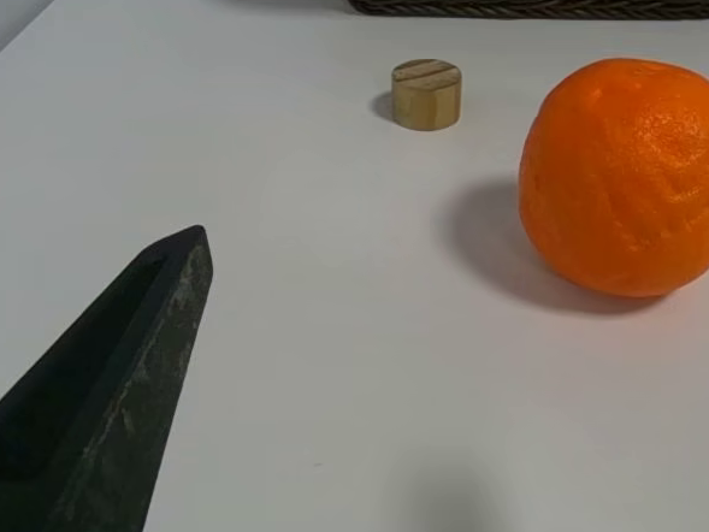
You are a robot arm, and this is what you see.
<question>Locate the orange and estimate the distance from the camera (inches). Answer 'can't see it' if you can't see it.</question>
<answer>(634,177), 8.7in</answer>
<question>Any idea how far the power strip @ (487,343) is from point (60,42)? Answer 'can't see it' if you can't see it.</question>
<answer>can't see it</answer>
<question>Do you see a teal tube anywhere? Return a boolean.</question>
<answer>False</answer>
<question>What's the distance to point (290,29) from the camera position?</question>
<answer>17.4in</answer>
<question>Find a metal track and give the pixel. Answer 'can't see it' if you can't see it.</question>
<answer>can't see it</answer>
